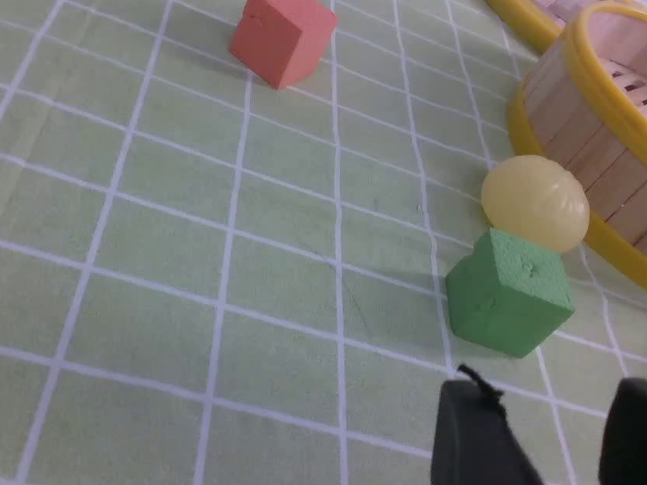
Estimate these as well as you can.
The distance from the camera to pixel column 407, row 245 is 318 mm.
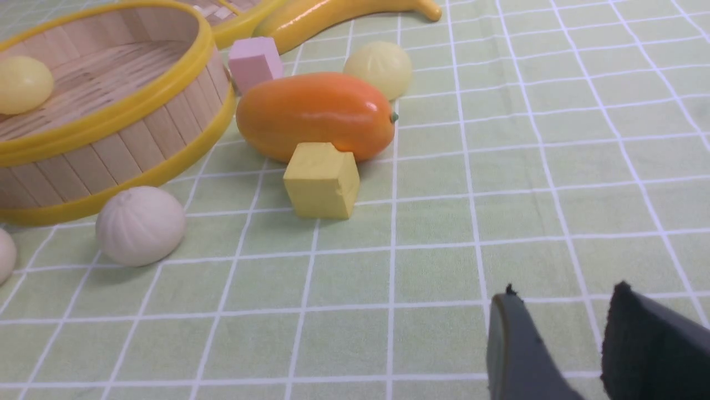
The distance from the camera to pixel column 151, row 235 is 295 mm.
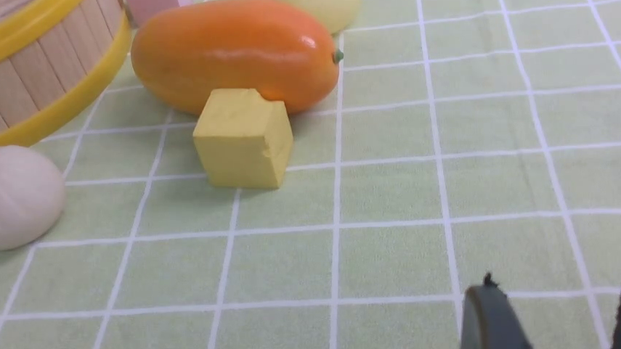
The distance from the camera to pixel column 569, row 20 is 366 mm.
